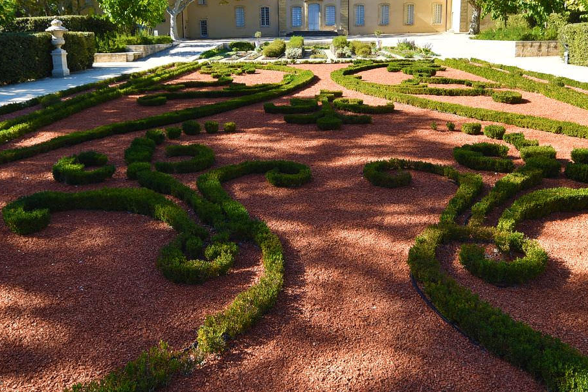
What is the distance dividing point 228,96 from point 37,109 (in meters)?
3.04

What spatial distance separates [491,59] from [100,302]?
1862 cm

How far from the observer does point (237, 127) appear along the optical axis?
6294 mm

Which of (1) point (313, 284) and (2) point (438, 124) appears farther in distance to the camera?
(2) point (438, 124)

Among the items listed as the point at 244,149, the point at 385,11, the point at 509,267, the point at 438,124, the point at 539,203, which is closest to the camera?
the point at 509,267

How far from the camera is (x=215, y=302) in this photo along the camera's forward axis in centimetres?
263

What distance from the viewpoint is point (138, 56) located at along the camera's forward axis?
19.6 metres

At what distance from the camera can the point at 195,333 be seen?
2406mm

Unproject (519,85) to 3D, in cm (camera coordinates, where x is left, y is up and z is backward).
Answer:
(-438, 220, -924)

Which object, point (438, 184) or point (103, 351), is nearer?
point (103, 351)

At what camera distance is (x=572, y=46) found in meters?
14.9

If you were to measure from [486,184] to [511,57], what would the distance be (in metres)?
16.0

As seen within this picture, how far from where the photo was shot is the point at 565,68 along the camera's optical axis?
1390 centimetres

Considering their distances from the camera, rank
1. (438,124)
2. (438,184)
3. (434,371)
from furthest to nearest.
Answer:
(438,124), (438,184), (434,371)

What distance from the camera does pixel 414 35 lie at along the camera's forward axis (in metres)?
36.7

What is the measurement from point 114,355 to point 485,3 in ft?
76.3

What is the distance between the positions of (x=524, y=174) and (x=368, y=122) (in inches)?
105

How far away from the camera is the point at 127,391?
1962 millimetres

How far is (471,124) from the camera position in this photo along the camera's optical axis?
19.1ft

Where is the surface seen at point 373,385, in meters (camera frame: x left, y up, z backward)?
(-0.32, -0.73, -2.11)

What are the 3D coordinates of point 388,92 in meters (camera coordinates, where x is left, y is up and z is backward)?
(-1.69, 1.89, -8.50)

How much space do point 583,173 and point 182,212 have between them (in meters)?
3.32

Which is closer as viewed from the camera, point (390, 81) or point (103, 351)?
point (103, 351)
